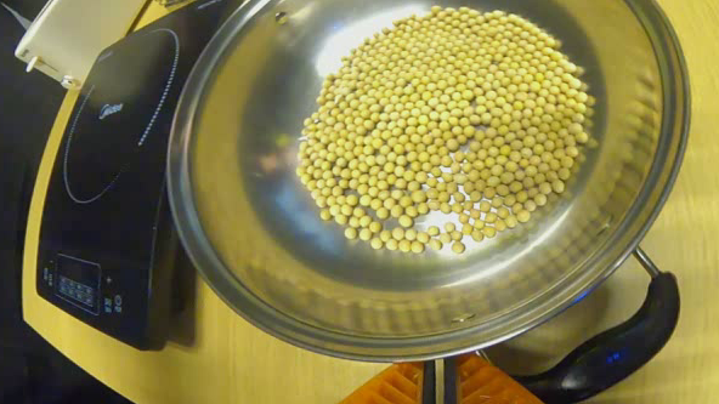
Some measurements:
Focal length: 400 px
**Question:** From where the camera sits, does the spot at pixel column 168, row 356 lie nearer than the spot at pixel column 323, row 238?
**Answer:** No

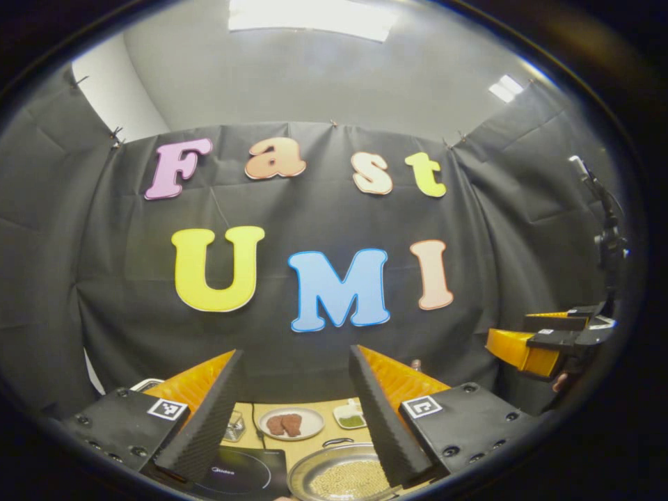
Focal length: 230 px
**Question:** From where the camera sits, does the spot at pixel column 358, row 101 lie nearer than the spot at pixel column 113, row 203?
**Answer:** No

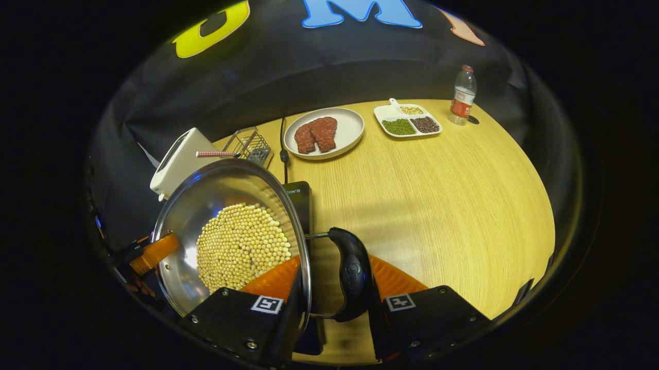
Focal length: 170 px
**Question:** From where the camera sits, does the spot at pixel column 413, row 253 lie nearer than the spot at pixel column 344, row 100?
**Answer:** Yes

